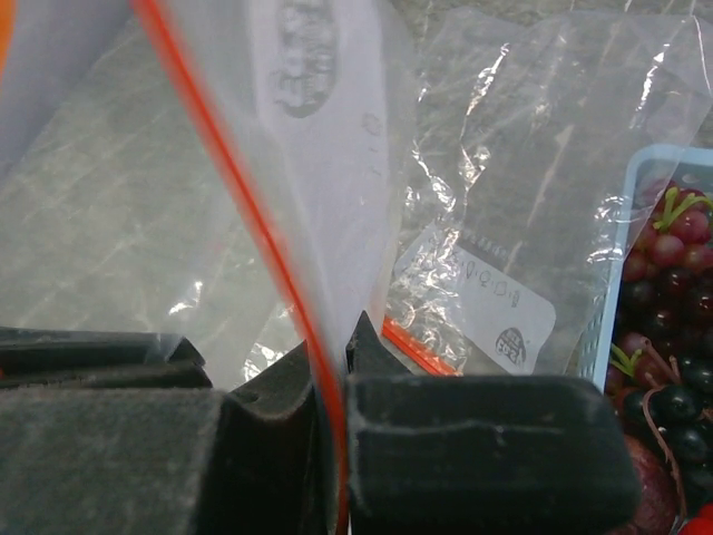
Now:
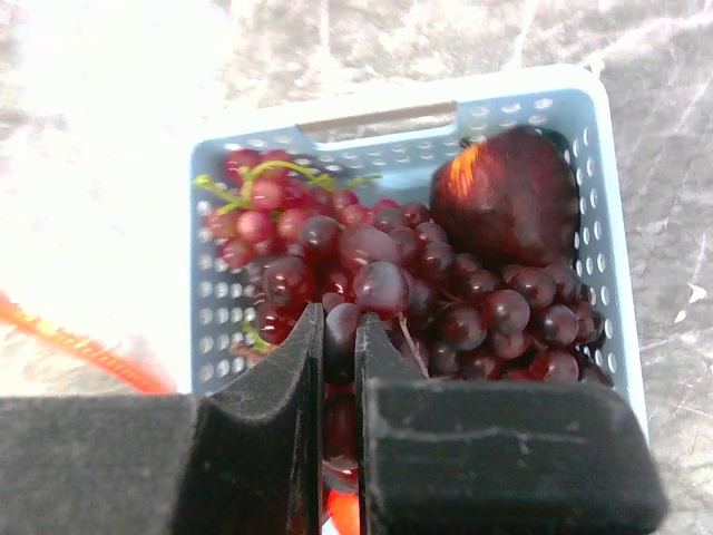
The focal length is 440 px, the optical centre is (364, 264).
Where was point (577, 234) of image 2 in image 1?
out of view
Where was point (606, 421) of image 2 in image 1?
on the gripper
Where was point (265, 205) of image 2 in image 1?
[688, 232]
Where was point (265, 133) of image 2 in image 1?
out of view
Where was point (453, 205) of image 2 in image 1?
out of view
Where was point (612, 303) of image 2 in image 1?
out of view
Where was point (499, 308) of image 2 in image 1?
out of view
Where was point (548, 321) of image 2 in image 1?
out of view
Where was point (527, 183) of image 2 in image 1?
out of view
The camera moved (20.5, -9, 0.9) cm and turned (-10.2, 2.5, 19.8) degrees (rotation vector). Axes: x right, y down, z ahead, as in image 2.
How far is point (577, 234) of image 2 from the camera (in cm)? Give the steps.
Match in image 1: out of view, so can't triangulate
Estimated depth ~ 22.3 cm
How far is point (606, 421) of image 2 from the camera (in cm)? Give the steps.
Match in image 1: it moves with the camera, so can't triangulate
Estimated depth ~ 3.3 cm
